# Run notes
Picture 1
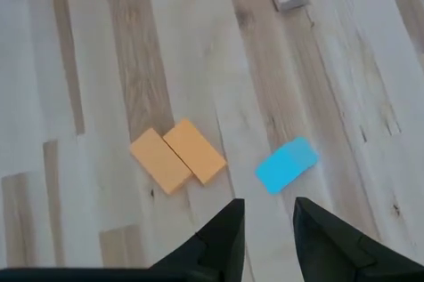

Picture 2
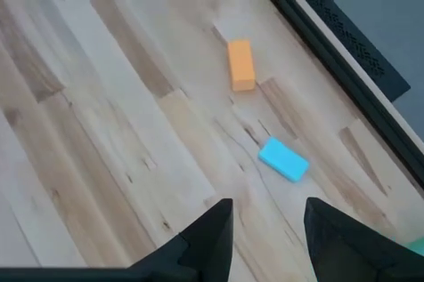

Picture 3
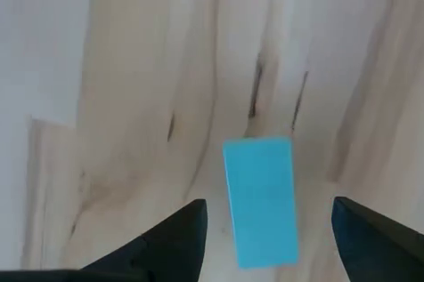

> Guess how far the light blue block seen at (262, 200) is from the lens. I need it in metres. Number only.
0.138
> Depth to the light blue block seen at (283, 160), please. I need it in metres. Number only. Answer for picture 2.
0.368
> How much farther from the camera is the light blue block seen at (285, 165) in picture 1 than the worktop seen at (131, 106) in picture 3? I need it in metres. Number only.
0.117
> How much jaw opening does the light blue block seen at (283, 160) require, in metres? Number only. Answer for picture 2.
0.033
